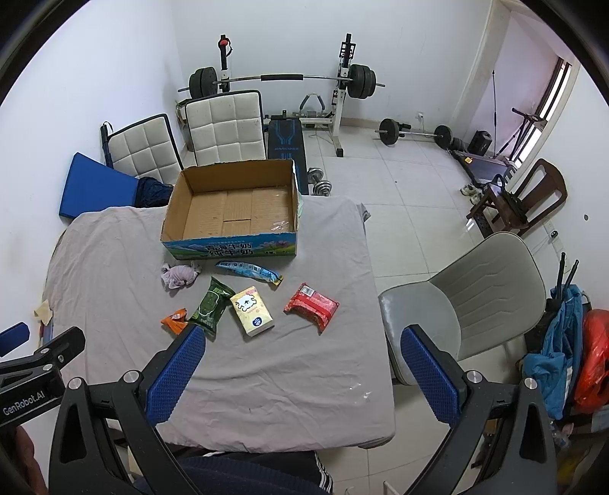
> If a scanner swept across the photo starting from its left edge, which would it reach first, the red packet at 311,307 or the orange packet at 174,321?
the orange packet
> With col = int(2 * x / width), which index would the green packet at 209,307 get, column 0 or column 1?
column 0
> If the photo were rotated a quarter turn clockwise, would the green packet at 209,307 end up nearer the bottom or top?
top
